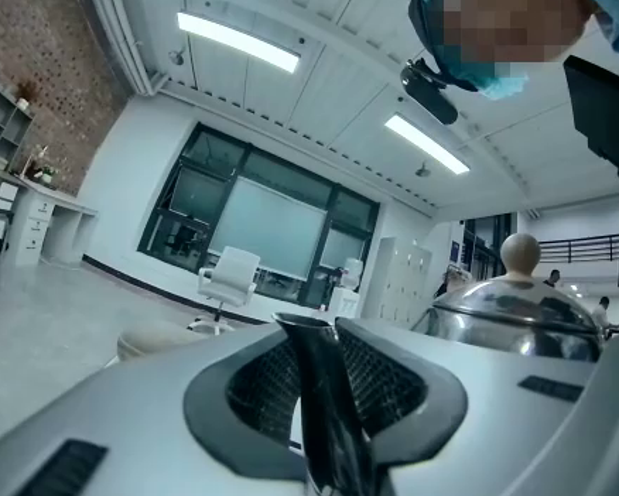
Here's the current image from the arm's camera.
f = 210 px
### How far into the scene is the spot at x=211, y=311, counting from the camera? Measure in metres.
2.802m

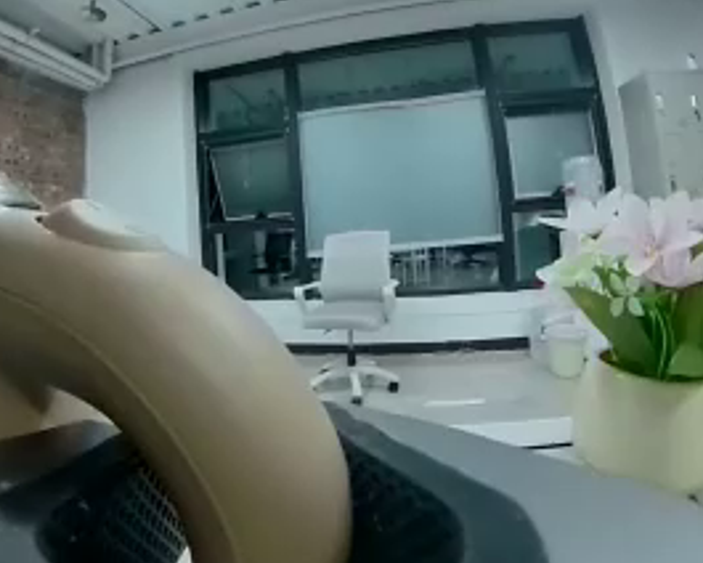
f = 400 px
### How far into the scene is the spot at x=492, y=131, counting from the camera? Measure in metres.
3.088m

